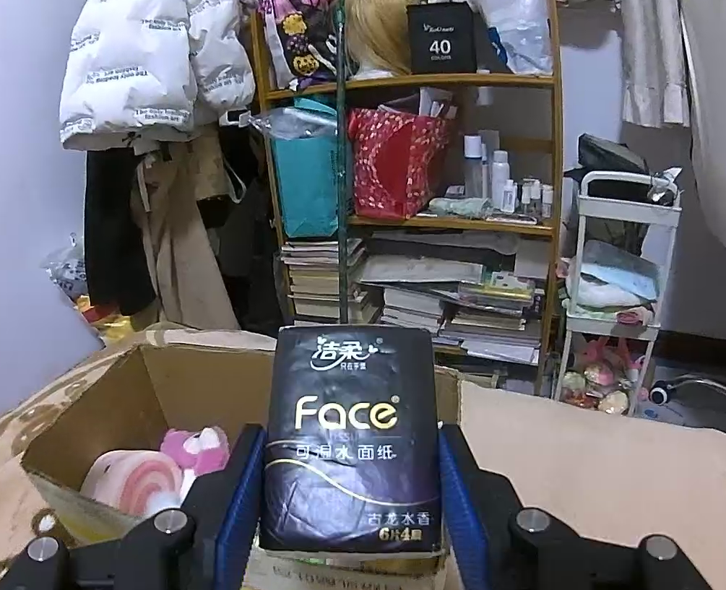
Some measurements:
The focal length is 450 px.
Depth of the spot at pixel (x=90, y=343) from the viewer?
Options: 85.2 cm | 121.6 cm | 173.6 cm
121.6 cm
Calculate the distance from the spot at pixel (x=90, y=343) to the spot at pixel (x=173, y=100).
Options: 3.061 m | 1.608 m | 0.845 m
0.845 m
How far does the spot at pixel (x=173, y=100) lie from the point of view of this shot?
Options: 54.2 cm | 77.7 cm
77.7 cm
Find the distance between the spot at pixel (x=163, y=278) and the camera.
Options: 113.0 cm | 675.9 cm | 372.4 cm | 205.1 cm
113.0 cm
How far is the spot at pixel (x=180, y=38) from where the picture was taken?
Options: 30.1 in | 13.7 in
30.1 in
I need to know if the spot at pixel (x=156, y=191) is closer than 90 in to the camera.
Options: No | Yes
Yes
